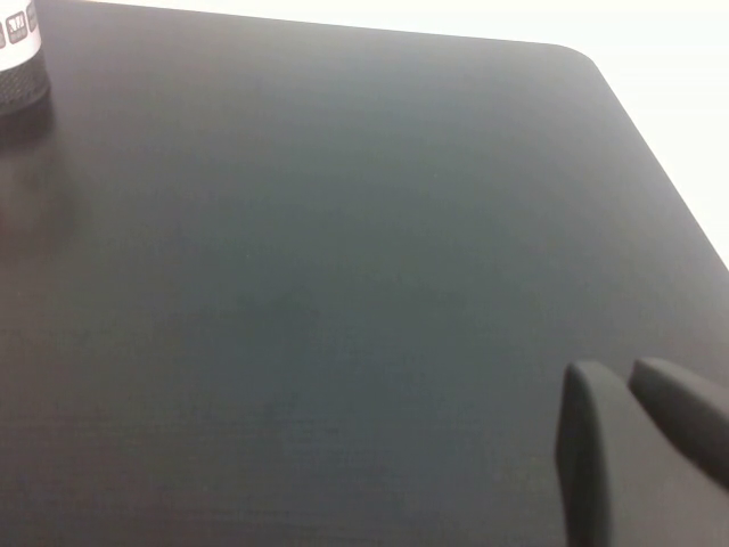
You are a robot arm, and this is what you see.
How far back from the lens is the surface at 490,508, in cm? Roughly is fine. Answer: About 25 cm.
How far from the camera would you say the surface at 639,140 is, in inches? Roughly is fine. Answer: The camera is 19 in from the surface at 639,140.
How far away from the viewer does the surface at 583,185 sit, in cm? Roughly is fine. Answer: Looks like 43 cm.
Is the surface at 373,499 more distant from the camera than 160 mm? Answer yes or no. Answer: Yes
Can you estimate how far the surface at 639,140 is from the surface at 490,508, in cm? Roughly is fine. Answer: 33 cm
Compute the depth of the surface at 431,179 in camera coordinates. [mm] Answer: Maybe 401 mm.
